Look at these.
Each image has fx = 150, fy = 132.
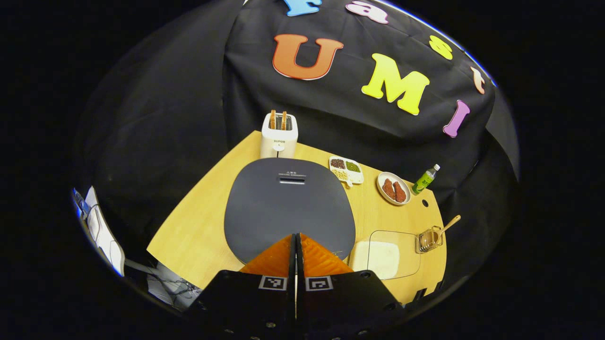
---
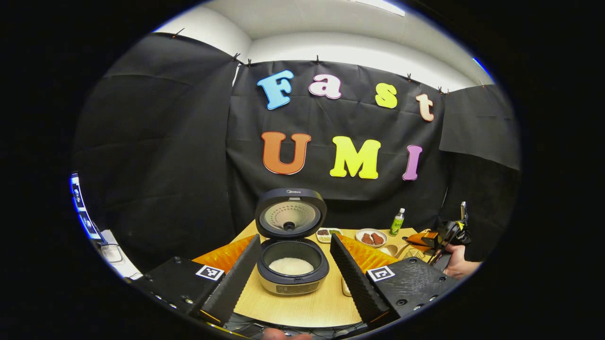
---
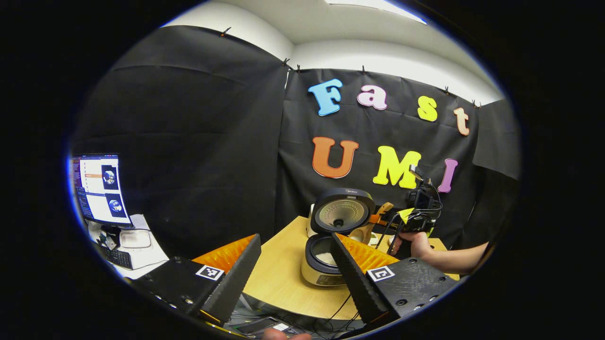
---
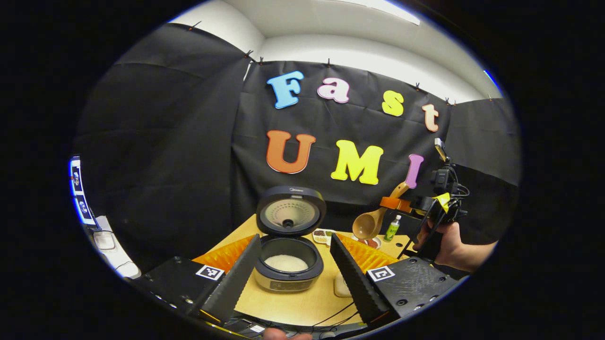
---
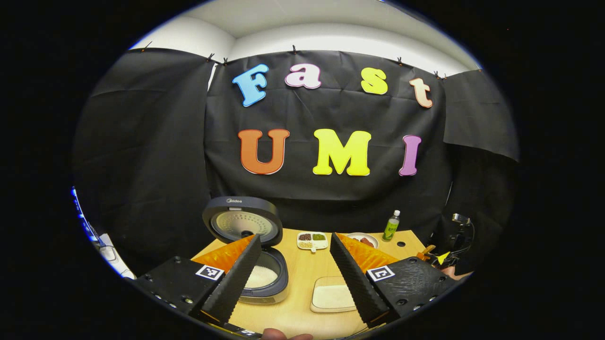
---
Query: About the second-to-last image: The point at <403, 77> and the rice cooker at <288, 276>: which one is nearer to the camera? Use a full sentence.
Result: In the comparison between the point at <403, 77> and the rice cooker at <288, 276>, the closer to the camera is the rice cooker at <288, 276>.
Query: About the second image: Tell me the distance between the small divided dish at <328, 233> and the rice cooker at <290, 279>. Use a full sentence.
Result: The real-world distance between the small divided dish at <328, 233> and the rice cooker at <290, 279> is approximately 496mm.
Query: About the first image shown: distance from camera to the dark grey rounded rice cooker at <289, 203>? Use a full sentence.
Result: The camera sees the dark grey rounded rice cooker at <289, 203> at a depth of 208mm.
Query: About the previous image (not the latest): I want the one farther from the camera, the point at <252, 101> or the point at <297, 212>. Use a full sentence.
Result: As for the point at <252, 101> and the point at <297, 212>, the farther away is the point at <252, 101>.
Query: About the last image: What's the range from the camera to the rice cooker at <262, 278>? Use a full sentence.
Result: Along the camera's viewing axis, the rice cooker at <262, 278> is 363mm out.
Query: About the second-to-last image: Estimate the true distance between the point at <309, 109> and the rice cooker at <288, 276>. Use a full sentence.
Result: The distance from the point at <309, 109> to the rice cooker at <288, 276> is 999mm.
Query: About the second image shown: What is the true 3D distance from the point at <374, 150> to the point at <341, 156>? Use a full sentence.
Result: distance from the point at <374, 150> to the point at <341, 156> is roughly 232mm
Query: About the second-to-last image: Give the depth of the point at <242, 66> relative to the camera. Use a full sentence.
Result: Along the camera's viewing axis, the point at <242, 66> is 772mm out.
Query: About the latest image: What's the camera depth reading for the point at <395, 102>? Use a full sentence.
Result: The depth of the point at <395, 102> is 696mm.
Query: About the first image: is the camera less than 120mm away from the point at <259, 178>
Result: no
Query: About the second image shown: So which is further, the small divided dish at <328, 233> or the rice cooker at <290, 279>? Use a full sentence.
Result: Looking at the small divided dish at <328, 233> and the rice cooker at <290, 279>, the one further back is the small divided dish.
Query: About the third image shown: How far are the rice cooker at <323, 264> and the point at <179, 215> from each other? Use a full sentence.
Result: The actual distance between the rice cooker at <323, 264> and the point at <179, 215> is close to 703mm.
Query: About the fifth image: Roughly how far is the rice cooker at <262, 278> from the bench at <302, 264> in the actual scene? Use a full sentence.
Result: The straight-line distance between the rice cooker at <262, 278> and the bench at <302, 264> is 186mm.
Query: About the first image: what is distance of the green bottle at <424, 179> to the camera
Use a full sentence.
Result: The depth at the green bottle at <424, 179> is 507mm.
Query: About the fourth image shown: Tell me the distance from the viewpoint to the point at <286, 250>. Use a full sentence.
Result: As far as I can tell, the point at <286, 250> is 504mm from the camera.
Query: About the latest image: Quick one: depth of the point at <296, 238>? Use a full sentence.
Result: The depth of the point at <296, 238> is 688mm.
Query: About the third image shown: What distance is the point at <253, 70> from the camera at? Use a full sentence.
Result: From the lens, the point at <253, 70> is about 706mm away.
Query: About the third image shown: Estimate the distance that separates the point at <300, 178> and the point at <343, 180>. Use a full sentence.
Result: The real-world distance between the point at <300, 178> and the point at <343, 180> is approximately 292mm.
